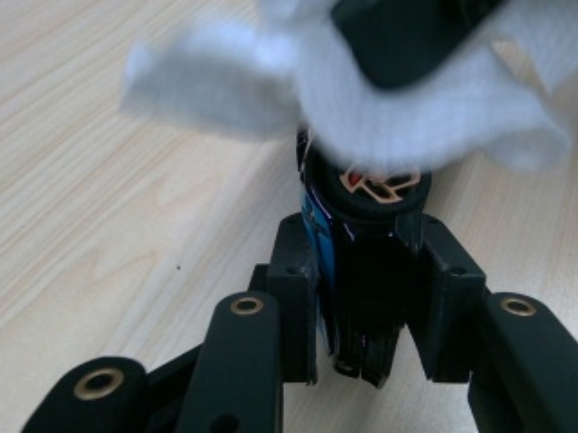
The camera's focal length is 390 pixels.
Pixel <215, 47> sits 2.6in from the camera.
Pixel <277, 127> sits 3.0in from the camera.
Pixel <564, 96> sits 6.9in from the camera.
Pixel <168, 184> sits 6.7in from the camera.
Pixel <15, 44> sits 9.8in from the camera.
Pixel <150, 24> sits 9.8in from the camera.
